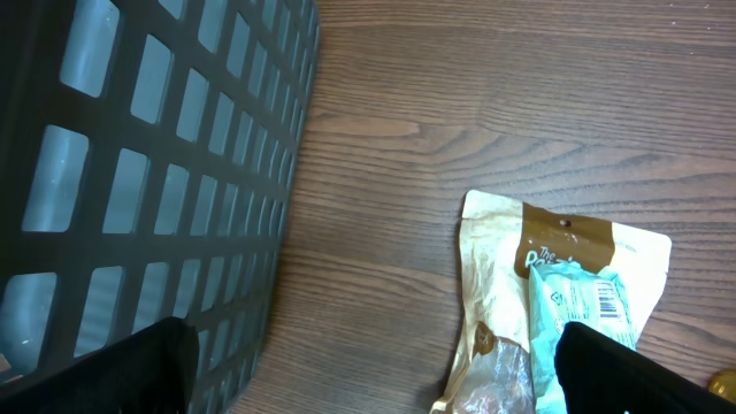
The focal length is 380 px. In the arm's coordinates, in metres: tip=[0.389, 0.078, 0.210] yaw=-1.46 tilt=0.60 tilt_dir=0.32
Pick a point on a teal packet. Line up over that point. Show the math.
Teal packet: pixel (576, 294)
Spot straight below the gripper: (404, 282)
Error right in the image ≈ 0.116 m
Error up in the image ≈ -0.003 m
Image right, in the arm's axes = (cos(yaw), sin(yaw)) = (cos(-1.46), sin(-1.46)) = (0.111, -0.994)
Image up, in the arm's axes = (-sin(yaw), cos(yaw)) = (0.994, 0.111)
Move = error right · image right + error up · image up = 0.116 · (0.111, -0.994) + (-0.003) · (0.994, 0.111) = (0.010, -0.116) m
Goal = tip + move = (0.389, 0.078) + (0.010, -0.116) = (0.399, -0.038) m
Distance to move = √(0.010² + (-0.116)²) = 0.116 m
Lined up already (within 0.02 m)? 0.116 ≥ 0.02, so no
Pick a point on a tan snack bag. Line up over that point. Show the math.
Tan snack bag: pixel (518, 236)
Spot straight below the gripper: (404, 282)
Error right in the image ≈ 0.085 m
Error up in the image ≈ 0.037 m
Image right, in the arm's axes = (cos(yaw), sin(yaw)) = (cos(-1.46), sin(-1.46)) = (0.111, -0.994)
Image up, in the arm's axes = (-sin(yaw), cos(yaw)) = (0.994, 0.111)
Move = error right · image right + error up · image up = 0.085 · (0.111, -0.994) + 0.037 · (0.994, 0.111) = (0.046, -0.080) m
Goal = tip + move = (0.389, 0.078) + (0.046, -0.080) = (0.435, -0.002) m
Distance to move = √(0.046² + (-0.080)²) = 0.092 m
Lined up already (within 0.02 m)? 0.092 ≥ 0.02, so no
